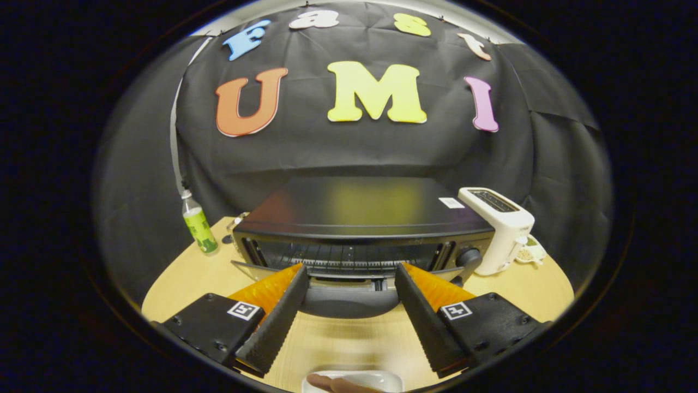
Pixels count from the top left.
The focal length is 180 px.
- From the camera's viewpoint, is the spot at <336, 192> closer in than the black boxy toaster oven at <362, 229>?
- No
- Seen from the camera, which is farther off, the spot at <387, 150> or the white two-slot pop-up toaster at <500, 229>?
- The spot at <387, 150>
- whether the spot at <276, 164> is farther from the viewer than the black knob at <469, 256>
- Yes
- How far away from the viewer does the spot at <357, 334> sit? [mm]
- 207 mm
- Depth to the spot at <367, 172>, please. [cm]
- 56.0 cm
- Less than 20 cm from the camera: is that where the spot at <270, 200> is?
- No
